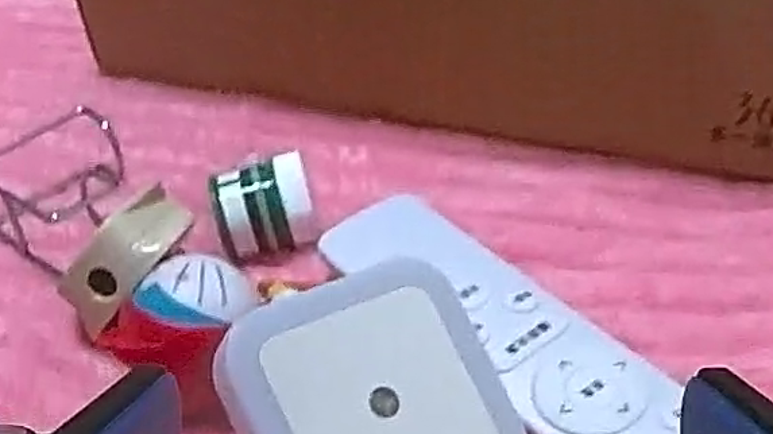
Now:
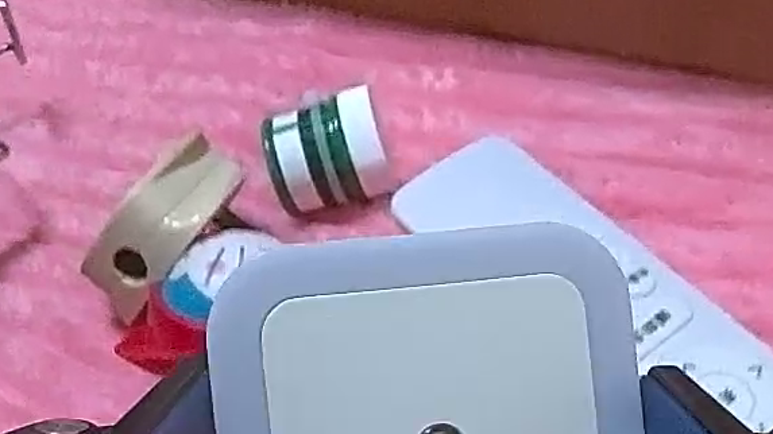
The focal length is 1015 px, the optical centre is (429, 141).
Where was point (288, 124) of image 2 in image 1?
[231, 180]
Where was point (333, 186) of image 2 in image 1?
[268, 234]
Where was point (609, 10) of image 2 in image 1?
[499, 97]
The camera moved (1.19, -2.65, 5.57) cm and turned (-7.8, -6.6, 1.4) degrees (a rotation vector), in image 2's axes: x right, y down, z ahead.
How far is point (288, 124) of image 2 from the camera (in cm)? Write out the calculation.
Match in image 1: (231, 180)
Lens distortion: small
With the camera's turn undone = (231, 180) rotated by (7.8, 6.6, -1.4) degrees = (349, 45)
Shift in y = 45 - 124 = -79 px
Pixels from centre = 45 - 141 = -96 px
Depth = (focal length * move down - pixels from centre * move ahead) / shift = (1015 * (-2.65) - (-96) * 5.57) / (-79) = (-2689.75 - (-534.72)) / (-79) = -2155.03 / (-79) = 27.3 cm
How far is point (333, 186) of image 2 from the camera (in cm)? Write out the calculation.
Match in image 1: (268, 234)
Lens distortion: small
With the camera's turn undone = (268, 234) rotated by (7.8, 6.6, -1.4) degrees = (387, 98)
Shift in y = 98 - 186 = -88 px
Pixels from centre = 98 - 141 = -43 px
Depth = (focal length * move down - pixels from centre * move ahead) / shift = (1015 * (-2.65) - (-43) * 5.57) / (-88) = (-2689.75 - (-239.51)) / (-88) = -2450.24 / (-88) = 27.8 cm
